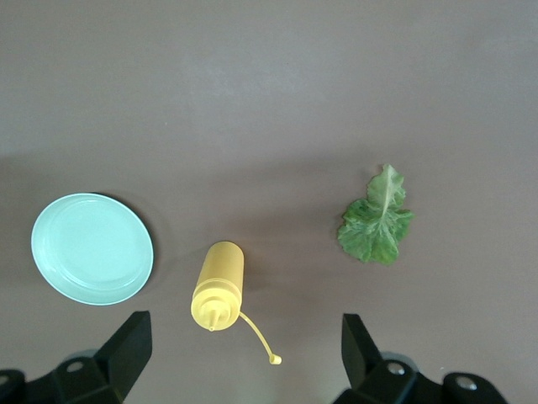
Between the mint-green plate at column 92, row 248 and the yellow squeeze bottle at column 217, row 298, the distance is 28.6 centimeters.
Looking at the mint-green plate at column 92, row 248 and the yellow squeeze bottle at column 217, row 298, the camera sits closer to the yellow squeeze bottle.
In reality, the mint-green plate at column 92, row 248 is 19.7 centimeters wide.
